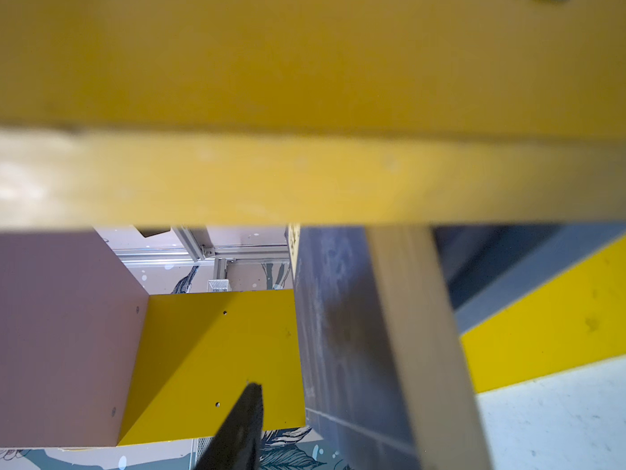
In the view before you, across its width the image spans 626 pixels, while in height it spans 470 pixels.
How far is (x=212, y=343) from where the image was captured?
0.492 metres

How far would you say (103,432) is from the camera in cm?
38.8

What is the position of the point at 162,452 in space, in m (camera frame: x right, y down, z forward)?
(-0.350, 0.477, 0.732)

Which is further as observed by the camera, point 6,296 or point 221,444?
point 6,296

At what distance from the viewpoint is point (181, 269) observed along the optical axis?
881mm

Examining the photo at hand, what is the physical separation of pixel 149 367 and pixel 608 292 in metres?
0.532

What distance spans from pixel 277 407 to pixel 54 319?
0.980 feet

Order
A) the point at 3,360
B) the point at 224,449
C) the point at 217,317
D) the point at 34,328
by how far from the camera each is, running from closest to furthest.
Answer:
the point at 224,449
the point at 3,360
the point at 34,328
the point at 217,317

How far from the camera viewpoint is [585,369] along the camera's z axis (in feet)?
0.587

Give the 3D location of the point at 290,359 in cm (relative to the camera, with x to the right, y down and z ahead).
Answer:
(-3.5, 18.5, 48.9)

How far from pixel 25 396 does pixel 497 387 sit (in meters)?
0.392

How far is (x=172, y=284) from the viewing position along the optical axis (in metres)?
0.860

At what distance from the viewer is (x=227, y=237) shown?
861 millimetres

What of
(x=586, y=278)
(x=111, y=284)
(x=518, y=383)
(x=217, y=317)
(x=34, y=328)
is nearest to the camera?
(x=586, y=278)

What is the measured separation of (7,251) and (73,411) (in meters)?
0.180

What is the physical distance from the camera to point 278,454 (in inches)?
29.41

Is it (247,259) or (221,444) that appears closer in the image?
(221,444)

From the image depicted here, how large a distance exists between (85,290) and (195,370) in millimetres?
198

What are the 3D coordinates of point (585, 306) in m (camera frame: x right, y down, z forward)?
(0.152, 0.037, 0.165)

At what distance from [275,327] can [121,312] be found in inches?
8.86

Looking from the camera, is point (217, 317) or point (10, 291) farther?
point (217, 317)

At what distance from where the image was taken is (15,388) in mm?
258

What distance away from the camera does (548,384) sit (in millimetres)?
204
